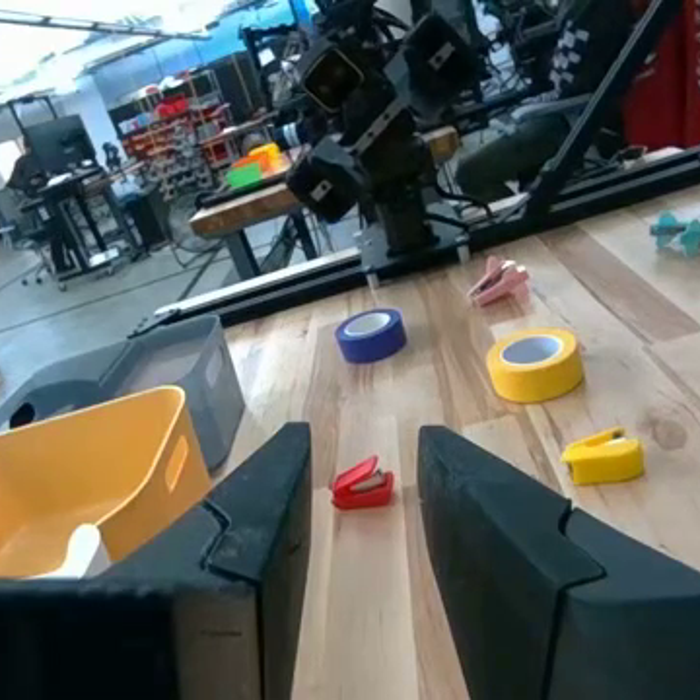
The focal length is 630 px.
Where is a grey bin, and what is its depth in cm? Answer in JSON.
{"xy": [199, 368], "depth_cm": 49.6}
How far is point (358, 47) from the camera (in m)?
0.556
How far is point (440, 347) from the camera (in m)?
0.548
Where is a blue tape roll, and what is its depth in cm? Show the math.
Position in the image: (372, 339)
Edge pixels: (340, 344), (404, 328)
Size in pixels = sqrt((404 - 340)**2 + (344 - 328)**2) = 66 px
Actual size ~ 6.0 cm
Depth = focal length * actual size / size in pixels = 630 * 6.0 / 66 = 57.3 cm
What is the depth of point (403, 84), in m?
0.506
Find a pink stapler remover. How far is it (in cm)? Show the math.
Position in the image: (506, 279)
Edge pixels: (476, 284), (524, 270)
Size in pixels = sqrt((524 - 476)**2 + (284 - 270)**2) = 50 px
Actual size ~ 4.6 cm
Depth = focal length * actual size / size in pixels = 630 * 4.6 / 50 = 58.0 cm
